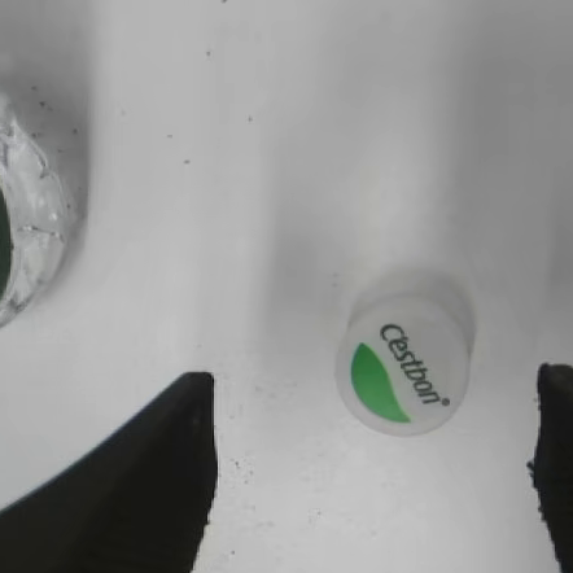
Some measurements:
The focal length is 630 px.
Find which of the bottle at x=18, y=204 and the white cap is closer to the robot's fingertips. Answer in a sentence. From the fingertips, the nearer of the bottle at x=18, y=204 and the white cap is the white cap.
